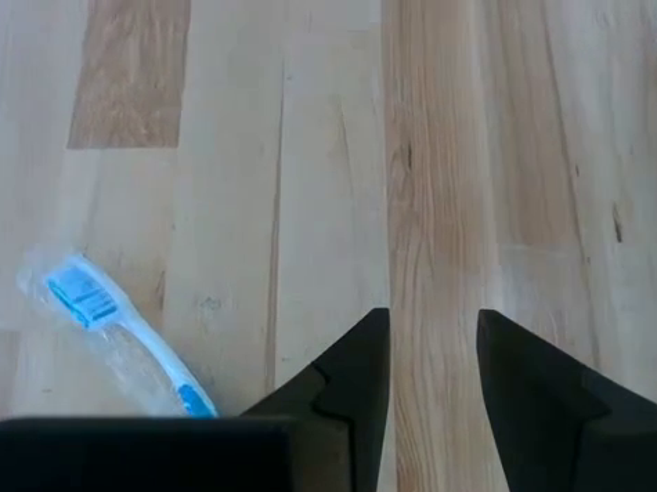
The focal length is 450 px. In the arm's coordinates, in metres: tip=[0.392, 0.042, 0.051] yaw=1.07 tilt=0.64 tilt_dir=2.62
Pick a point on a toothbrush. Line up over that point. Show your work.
Toothbrush: at (82, 288)
Where the gripper would land: (417, 345)
Offset right in the picture ≈ -0.119 m
Offset up in the picture ≈ 0.018 m
Picture right, in the arm's axes = (cos(yaw), sin(yaw)) = (cos(1.07), sin(1.07)) = (0.480, 0.877)
Picture up, in the arm's axes = (-sin(yaw), cos(yaw)) = (-0.877, 0.480)
Move = offset right * picture right + offset up * picture up = -0.119 * (0.480, 0.877) + 0.018 * (-0.877, 0.480) = (-0.073, -0.096) m
Target = tip + move = (0.392, 0.042) + (-0.073, -0.096) = (0.319, -0.054) m
Distance to move = sqrt((-0.073)^2 + (-0.096)^2) = 0.121 m
Lined up to begin with (within 0.02 m)? 0.121 >= 0.02, so no
